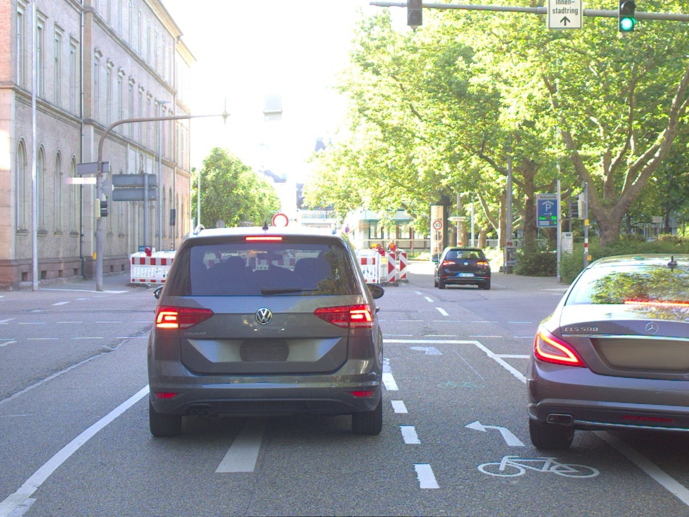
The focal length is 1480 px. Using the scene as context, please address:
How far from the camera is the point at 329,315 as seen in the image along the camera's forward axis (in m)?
10.6

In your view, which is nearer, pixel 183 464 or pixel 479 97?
pixel 183 464

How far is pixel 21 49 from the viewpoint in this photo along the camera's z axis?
42.9m

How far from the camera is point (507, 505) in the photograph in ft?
28.0

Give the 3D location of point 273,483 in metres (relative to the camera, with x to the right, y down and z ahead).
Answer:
(-0.44, 1.39, 9.19)

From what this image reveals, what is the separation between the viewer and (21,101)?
42.9 m

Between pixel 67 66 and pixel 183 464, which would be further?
pixel 67 66

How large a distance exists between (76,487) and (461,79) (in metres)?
55.9

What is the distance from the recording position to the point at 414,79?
69499 millimetres

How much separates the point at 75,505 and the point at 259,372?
2.23 meters

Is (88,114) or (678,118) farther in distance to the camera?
(678,118)

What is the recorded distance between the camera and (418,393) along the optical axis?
1463cm

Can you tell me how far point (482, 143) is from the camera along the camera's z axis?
68458 millimetres

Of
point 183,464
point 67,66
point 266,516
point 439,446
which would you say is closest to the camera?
point 266,516

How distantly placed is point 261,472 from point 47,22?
35525 millimetres

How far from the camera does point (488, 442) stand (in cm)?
1112

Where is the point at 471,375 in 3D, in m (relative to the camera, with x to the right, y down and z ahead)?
(1.45, 1.32, 16.85)

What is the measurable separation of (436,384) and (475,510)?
7.16m

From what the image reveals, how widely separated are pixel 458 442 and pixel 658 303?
1892 mm

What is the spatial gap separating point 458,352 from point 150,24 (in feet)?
169

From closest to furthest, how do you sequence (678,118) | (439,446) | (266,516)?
(266,516), (439,446), (678,118)

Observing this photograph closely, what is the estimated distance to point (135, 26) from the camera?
64381mm

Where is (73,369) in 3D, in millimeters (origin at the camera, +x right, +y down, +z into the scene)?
(-3280, 1329, 17892)
